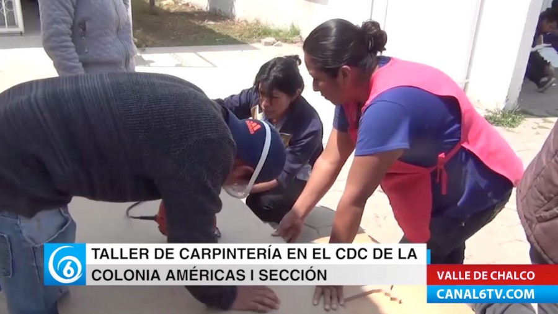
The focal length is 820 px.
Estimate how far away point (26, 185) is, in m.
2.21
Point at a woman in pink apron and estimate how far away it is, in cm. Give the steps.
Position in the image: (402, 146)
Opposite edges: (315, 29), (469, 237)
Apparent size = sqrt((469 - 315)**2 + (237 - 29)**2) = 259 px
Physical size ~ 80.1 cm
Depth = focal length * physical size / apparent size = 820 * 80.1 / 259 = 253.6 cm
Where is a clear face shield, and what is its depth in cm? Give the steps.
Position in the image: (247, 187)
Opposite edges: (235, 197), (270, 130)
Apparent size = sqrt((270 - 235)**2 + (197 - 130)**2) = 76 px
Physical size ~ 23.0 cm
Depth = focal length * physical size / apparent size = 820 * 23.0 / 76 = 248.2 cm
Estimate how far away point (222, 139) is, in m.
2.21
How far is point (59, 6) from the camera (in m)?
2.93
